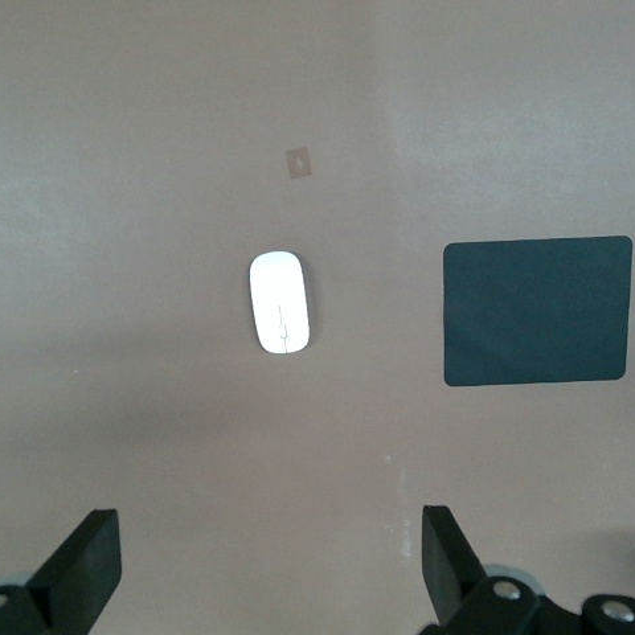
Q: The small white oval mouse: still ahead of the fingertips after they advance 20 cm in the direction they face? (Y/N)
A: Y
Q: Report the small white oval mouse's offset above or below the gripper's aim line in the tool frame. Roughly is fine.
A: Aligning the fingers with the small white oval mouse, as seen in the wrist camera, takes a vertical move of 5 cm up.
